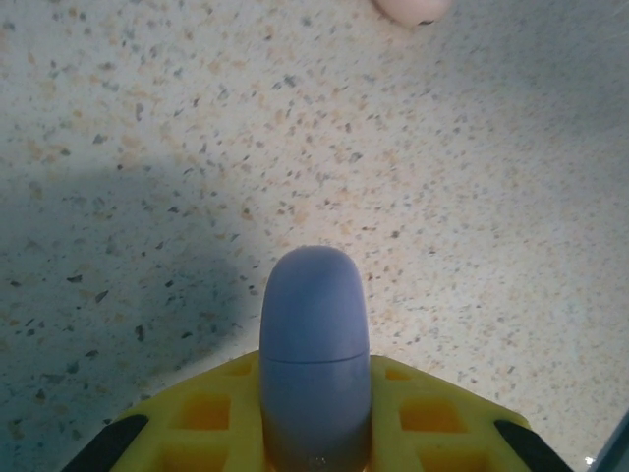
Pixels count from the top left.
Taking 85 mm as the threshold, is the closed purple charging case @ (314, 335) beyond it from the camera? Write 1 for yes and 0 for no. 0
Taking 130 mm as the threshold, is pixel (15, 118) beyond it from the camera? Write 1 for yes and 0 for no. 0
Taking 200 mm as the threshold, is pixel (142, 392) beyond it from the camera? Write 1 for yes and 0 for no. 0
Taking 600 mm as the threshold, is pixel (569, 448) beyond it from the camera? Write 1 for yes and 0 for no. 0
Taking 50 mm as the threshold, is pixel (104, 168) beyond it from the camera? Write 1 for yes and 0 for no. 1
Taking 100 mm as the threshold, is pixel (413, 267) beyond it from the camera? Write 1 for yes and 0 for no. 1
